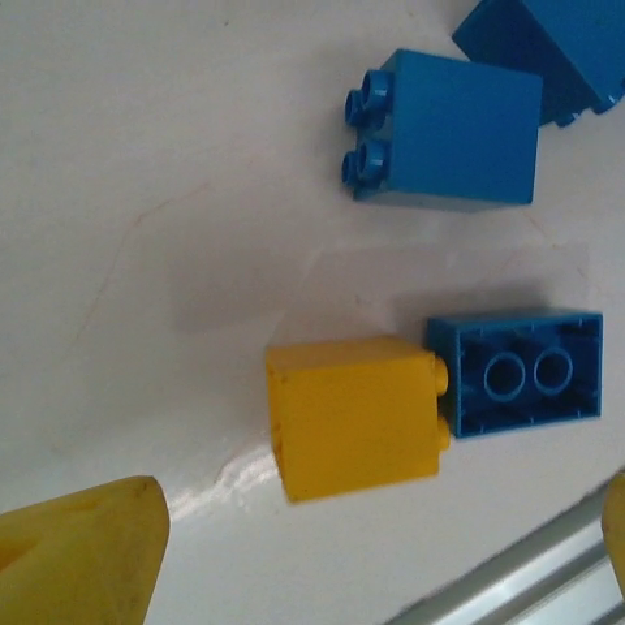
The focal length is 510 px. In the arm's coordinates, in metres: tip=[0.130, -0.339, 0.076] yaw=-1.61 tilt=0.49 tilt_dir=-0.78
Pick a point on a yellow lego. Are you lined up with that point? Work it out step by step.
Yellow lego: pixel (356, 423)
Where the gripper would land: (343, 451)
Offset right in the picture ≈ 0.004 m
Offset up in the picture ≈ 0.006 m
Picture right, in the arm's axes = (cos(yaw), sin(yaw)) = (cos(-1.61), sin(-1.61)) = (-0.039, -0.999)
Picture up, in the arm's axes = (-sin(yaw), cos(yaw)) = (0.999, -0.039)
Move = offset right * picture right + offset up * picture up = 0.004 * (-0.039, -0.999) + 0.006 * (0.999, -0.039) = (0.006, -0.004) m
New position = tip + move = (0.130, -0.339) + (0.006, -0.004) = (0.136, -0.343) m
Distance to move = sqrt(0.006^2 + (-0.004)^2) = 0.007 m
Lined up (within 0.02 m)? 0.007 < 0.02, so yes
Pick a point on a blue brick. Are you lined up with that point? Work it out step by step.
Blue brick: pixel (524, 370)
Where the gripper would land: (343, 451)
Offset right in the picture ≈ 0.056 m
Offset up in the picture ≈ 0.013 m
Picture right, in the arm's axes = (cos(yaw), sin(yaw)) = (cos(-1.61), sin(-1.61)) = (-0.039, -0.999)
Picture up, in the arm's axes = (-sin(yaw), cos(yaw)) = (0.999, -0.039)
Move = offset right * picture right + offset up * picture up = 0.056 * (-0.039, -0.999) + 0.013 * (0.999, -0.039) = (0.011, -0.056) m
New position = tip + move = (0.130, -0.339) + (0.011, -0.056) = (0.141, -0.395) m
Distance to move = sqrt(0.011^2 + (-0.056)^2) = 0.057 m
Lined up (within 0.02 m)? 0.057 >= 0.02, so no
